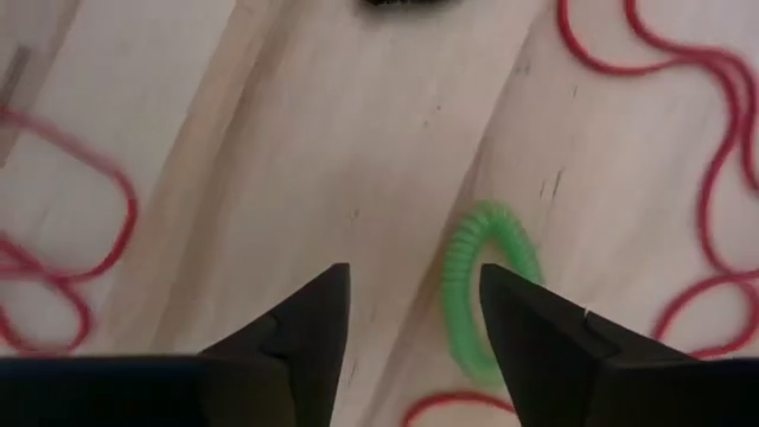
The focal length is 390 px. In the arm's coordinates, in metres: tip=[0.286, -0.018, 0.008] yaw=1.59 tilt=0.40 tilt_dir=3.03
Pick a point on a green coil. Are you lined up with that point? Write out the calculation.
Green coil: pixel (458, 285)
Where the gripper would land: (409, 277)
Gap right in the image ≈ 0.016 m
Gap up in the image ≈ -0.003 m
Image right, in the arm's axes = (cos(yaw), sin(yaw)) = (cos(1.59), sin(1.59)) = (-0.019, 1.000)
Image up, in the arm's axes = (-sin(yaw), cos(yaw)) = (-1.000, -0.019)
Move = gap right × image right + gap up × image up = 0.016 × (-0.019, 1.000) + (-0.003) × (-1.000, -0.019) = (0.003, 0.016) m
New position = tip + move = (0.286, -0.018) + (0.003, 0.016) = (0.289, -0.002) m
Distance to move = √(0.003² + 0.016²) = 0.016 m
Lined up (within 0.02 m)? 0.016 < 0.02, so yes
